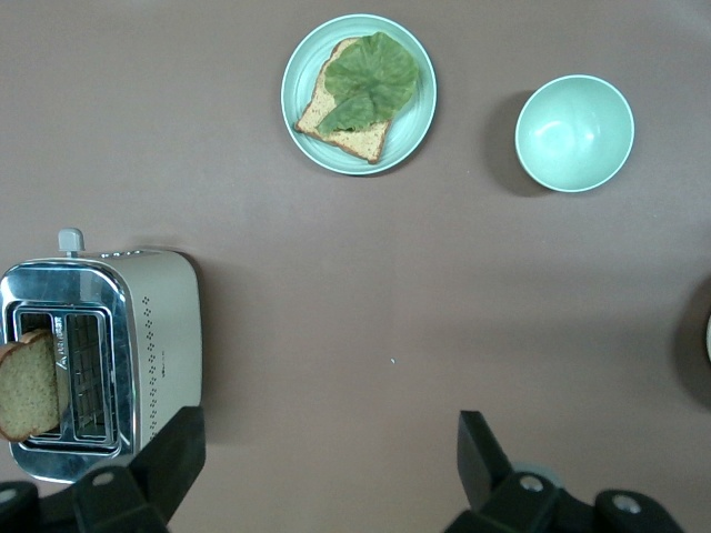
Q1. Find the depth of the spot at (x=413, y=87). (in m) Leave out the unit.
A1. 0.535

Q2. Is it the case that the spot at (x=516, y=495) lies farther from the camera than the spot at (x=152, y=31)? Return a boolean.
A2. False

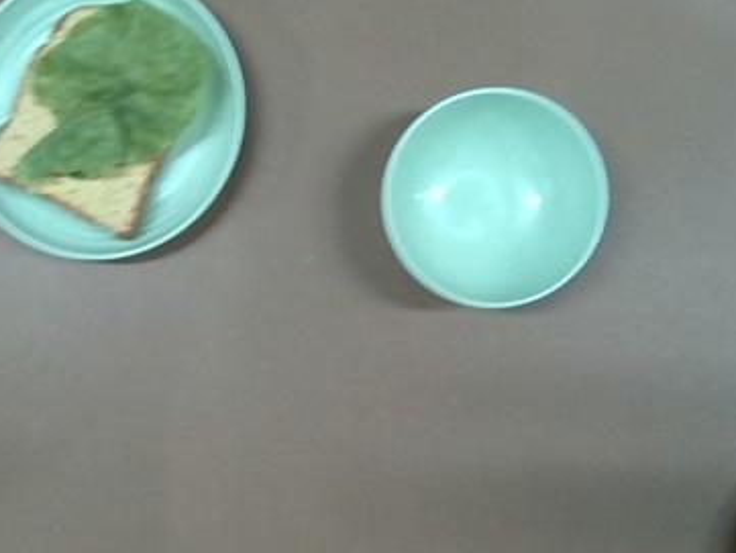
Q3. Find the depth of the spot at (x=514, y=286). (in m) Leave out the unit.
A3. 0.524

